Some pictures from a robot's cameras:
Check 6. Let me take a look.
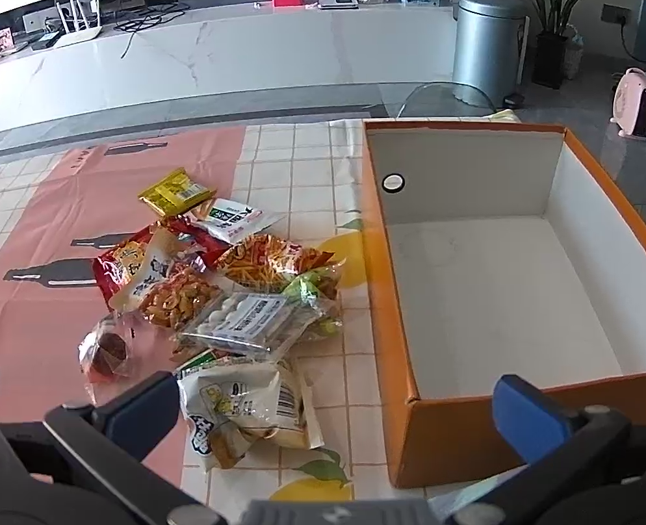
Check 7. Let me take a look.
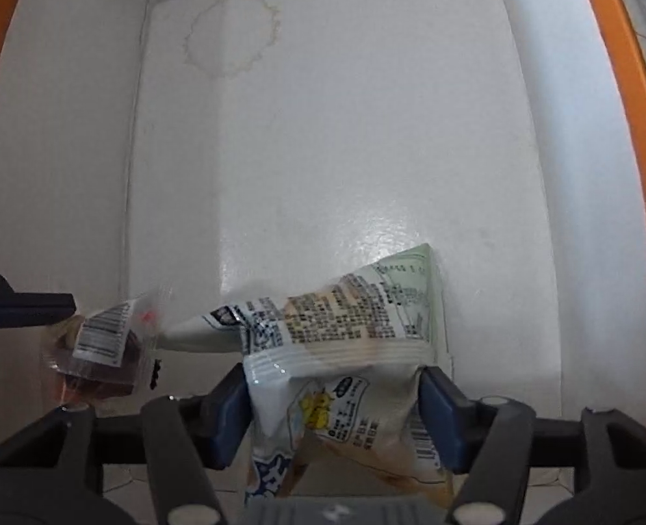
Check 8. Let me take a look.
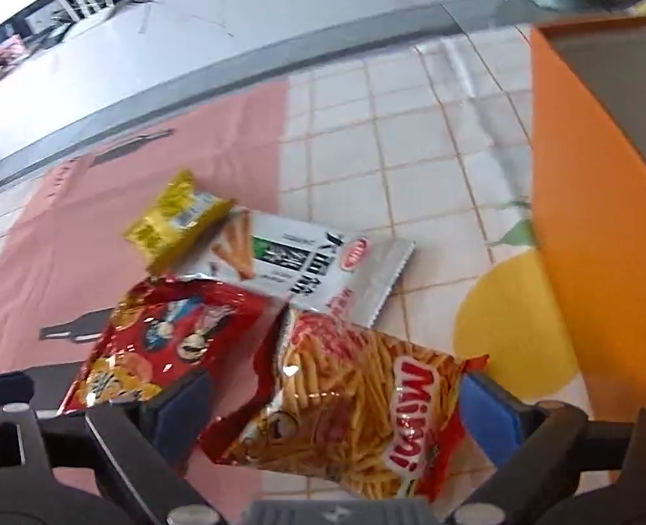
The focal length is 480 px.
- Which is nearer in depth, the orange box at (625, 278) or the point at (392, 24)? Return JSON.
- {"value": "orange box at (625, 278)"}
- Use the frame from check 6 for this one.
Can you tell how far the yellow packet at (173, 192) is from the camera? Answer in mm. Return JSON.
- {"value_mm": 547}
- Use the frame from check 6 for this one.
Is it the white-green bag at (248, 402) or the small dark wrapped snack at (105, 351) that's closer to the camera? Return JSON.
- {"value": "white-green bag"}
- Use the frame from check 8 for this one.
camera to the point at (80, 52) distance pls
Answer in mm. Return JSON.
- {"value_mm": 1437}
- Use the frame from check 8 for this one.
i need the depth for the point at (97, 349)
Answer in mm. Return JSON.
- {"value_mm": 247}
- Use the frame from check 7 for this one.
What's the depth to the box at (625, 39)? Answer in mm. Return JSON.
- {"value_mm": 97}
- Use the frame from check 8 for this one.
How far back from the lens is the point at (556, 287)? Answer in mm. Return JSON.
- {"value_mm": 217}
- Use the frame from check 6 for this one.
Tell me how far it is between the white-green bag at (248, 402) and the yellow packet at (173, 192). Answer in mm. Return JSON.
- {"value_mm": 323}
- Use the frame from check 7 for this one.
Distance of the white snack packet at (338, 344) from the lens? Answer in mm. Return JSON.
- {"value_mm": 133}
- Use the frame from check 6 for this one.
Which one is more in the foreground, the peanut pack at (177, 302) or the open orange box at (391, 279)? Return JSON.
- {"value": "open orange box"}
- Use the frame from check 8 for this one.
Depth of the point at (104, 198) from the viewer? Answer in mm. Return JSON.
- {"value_mm": 392}
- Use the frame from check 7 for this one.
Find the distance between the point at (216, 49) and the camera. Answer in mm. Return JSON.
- {"value_mm": 248}
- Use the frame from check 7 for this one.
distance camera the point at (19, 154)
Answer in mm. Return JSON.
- {"value_mm": 168}
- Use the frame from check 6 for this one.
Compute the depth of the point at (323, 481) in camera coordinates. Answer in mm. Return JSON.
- {"value_mm": 310}
